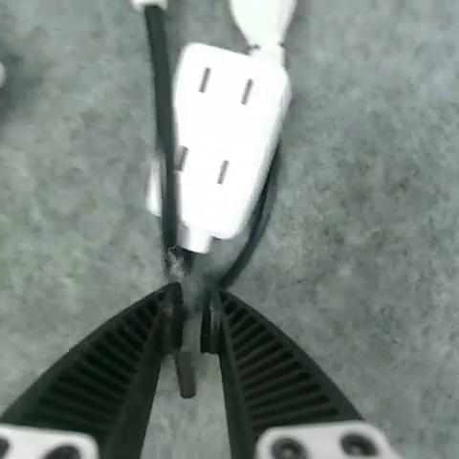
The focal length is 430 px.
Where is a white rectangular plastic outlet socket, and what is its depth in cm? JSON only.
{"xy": [232, 96], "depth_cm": 12.7}
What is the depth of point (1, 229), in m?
0.136
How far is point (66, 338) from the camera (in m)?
0.145
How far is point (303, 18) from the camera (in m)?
0.149
